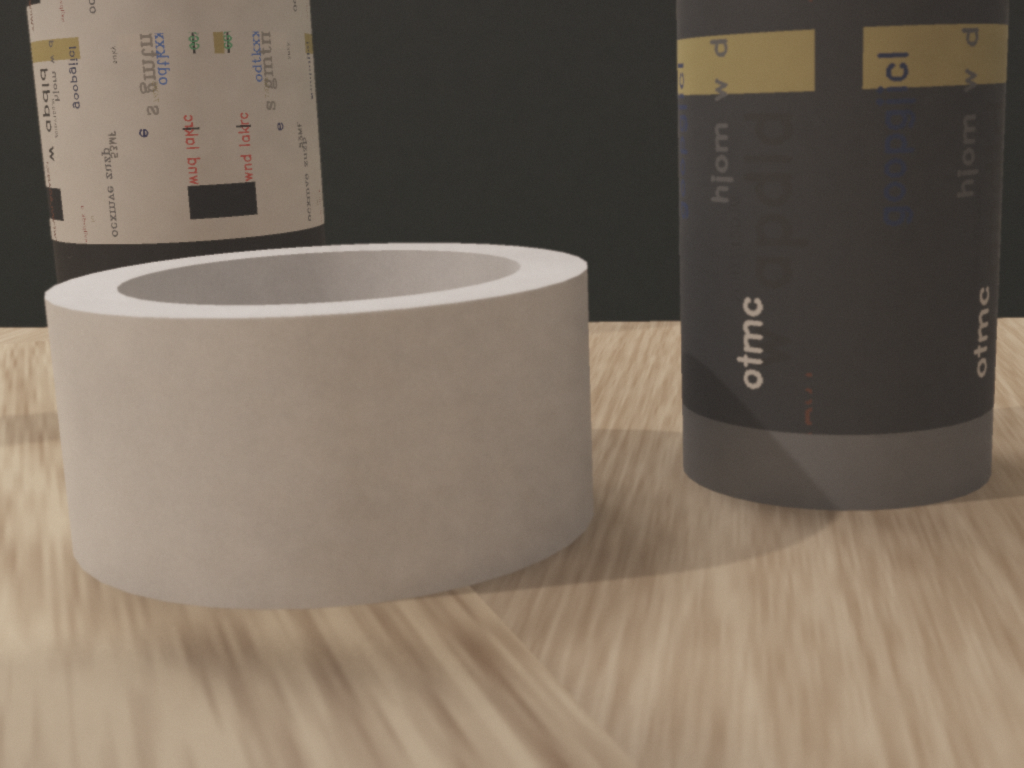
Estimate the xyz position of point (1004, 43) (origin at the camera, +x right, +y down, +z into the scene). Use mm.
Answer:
(93, -64, 259)

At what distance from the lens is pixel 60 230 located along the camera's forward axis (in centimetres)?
42.7

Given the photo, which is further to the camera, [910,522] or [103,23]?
[103,23]

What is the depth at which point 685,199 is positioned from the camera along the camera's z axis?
0.276m

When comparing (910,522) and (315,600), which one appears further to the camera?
(910,522)

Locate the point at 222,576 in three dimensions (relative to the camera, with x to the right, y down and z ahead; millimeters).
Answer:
(-47, 31, 222)

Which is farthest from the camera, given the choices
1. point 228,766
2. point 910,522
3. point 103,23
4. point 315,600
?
point 103,23

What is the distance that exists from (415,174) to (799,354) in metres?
0.528

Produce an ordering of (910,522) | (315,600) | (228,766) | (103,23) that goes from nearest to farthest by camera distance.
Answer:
1. (228,766)
2. (315,600)
3. (910,522)
4. (103,23)

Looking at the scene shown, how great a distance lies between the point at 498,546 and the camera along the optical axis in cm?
23.2

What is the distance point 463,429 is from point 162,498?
50mm

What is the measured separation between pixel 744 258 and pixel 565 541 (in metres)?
0.064

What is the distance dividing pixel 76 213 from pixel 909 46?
26.9 cm

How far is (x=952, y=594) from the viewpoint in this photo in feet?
0.716

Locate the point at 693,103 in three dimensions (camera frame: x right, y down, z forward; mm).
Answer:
(35, -55, 267)

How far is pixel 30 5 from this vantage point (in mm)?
417

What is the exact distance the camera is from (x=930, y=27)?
24.4 cm

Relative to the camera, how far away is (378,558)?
22.2cm

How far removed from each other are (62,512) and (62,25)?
187mm

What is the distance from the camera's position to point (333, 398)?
0.706ft

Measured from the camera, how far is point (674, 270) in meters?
0.751

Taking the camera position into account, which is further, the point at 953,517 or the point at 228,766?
the point at 953,517
